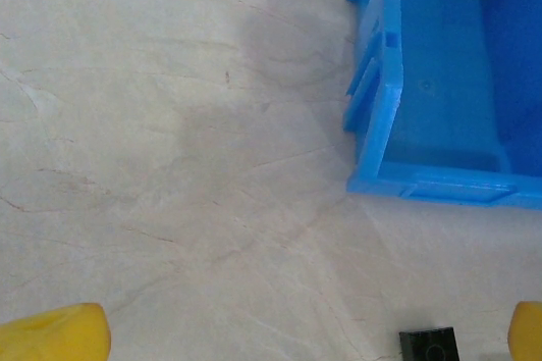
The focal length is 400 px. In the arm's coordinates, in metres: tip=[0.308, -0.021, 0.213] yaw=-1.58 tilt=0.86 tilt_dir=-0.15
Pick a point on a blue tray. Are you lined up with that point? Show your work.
Blue tray: pixel (492, 91)
Going straight down, the gripper lands at: (262, 334)
Offset right in the image ≈ 0.201 m
Offset up in the image ≈ 0.203 m
Image right, in the arm's axes = (cos(yaw), sin(yaw)) = (cos(-1.58), sin(-1.58)) = (-0.009, -1.000)
Image up, in the arm's axes = (-sin(yaw), cos(yaw)) = (1.000, -0.009)
Move = offset right × image right + offset up × image up = 0.201 × (-0.009, -1.000) + 0.203 × (1.000, -0.009) = (0.201, -0.203) m
New position = tip + move = (0.308, -0.021) + (0.201, -0.203) = (0.509, -0.224) m
Length of the move = √(0.201² + (-0.203)²) = 0.286 m
Lined up (within 0.02 m)? 0.286 ≥ 0.02, so no
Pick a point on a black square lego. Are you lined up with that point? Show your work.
Black square lego: pixel (429, 351)
Going straight down, the gripper lands at: (262, 334)
Offset right in the image ≈ 0.108 m
Offset up in the image ≈ -0.012 m
Image right, in the arm's axes = (cos(yaw), sin(yaw)) = (cos(-1.58), sin(-1.58)) = (-0.009, -1.000)
Image up, in the arm's axes = (-sin(yaw), cos(yaw)) = (1.000, -0.009)
Move = offset right × image right + offset up × image up = 0.108 × (-0.009, -1.000) + (-0.012) × (1.000, -0.009) = (-0.013, -0.108) m
New position = tip + move = (0.308, -0.021) + (-0.013, -0.108) = (0.295, -0.129) m
Length of the move = √((-0.013)² + (-0.108)²) = 0.109 m
Lined up (within 0.02 m)? 0.109 ≥ 0.02, so no
